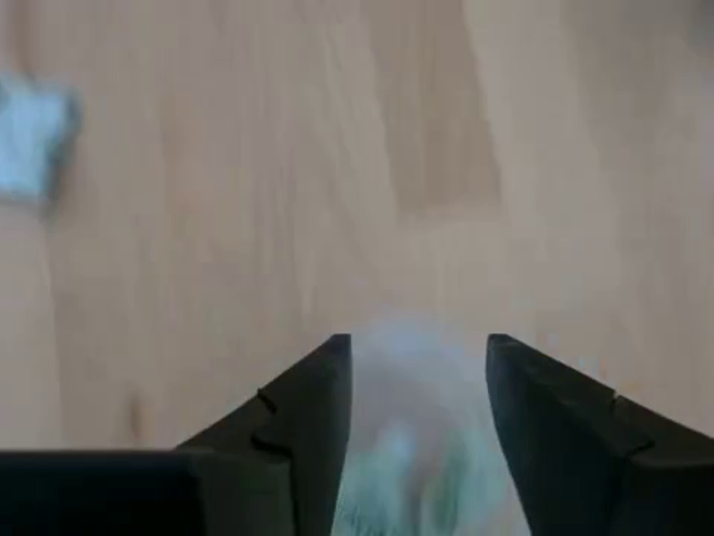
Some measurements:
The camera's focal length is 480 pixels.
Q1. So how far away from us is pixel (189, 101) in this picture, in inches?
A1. 8

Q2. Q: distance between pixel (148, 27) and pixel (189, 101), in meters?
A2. 0.04

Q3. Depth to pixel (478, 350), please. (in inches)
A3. 8

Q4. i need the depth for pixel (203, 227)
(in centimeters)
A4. 20

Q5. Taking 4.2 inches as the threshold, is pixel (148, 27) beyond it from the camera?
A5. yep

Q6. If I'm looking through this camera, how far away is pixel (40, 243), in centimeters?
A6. 19

